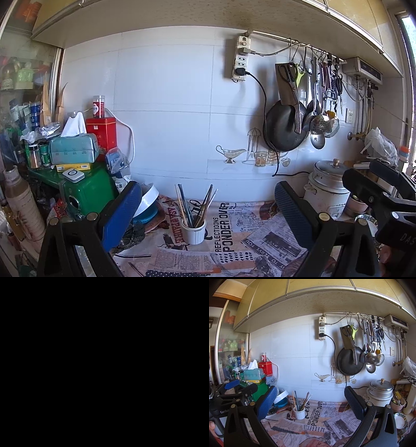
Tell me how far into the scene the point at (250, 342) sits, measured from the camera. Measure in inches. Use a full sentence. The point at (250, 342) appears at a camera distance of 34.0 inches.
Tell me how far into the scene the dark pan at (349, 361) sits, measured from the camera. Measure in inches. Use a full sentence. The dark pan at (349, 361) appears at a camera distance of 20.8 inches.
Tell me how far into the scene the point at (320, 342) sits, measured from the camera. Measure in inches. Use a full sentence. The point at (320, 342) appears at a camera distance of 25.2 inches.
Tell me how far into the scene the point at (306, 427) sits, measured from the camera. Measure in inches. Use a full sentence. The point at (306, 427) appears at a camera distance of 17.1 inches.
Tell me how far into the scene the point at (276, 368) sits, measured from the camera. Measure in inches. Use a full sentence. The point at (276, 368) appears at a camera distance of 30.9 inches.
